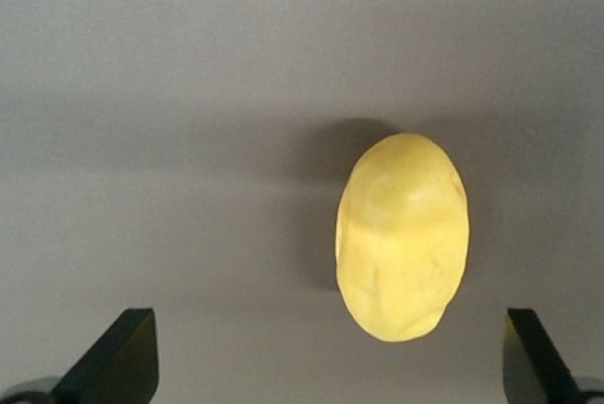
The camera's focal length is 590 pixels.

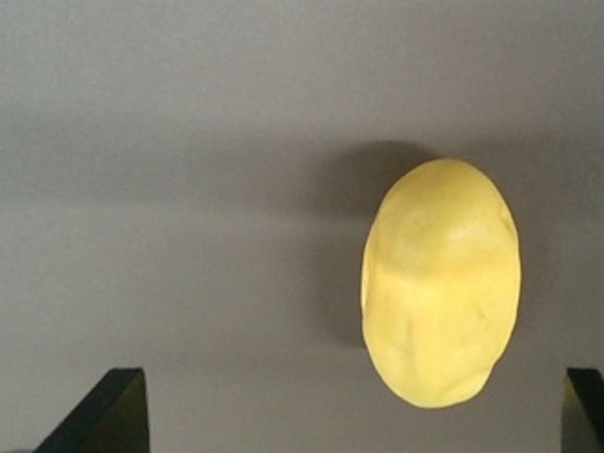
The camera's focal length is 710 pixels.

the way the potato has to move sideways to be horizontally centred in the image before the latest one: left.
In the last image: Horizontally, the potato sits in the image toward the right.
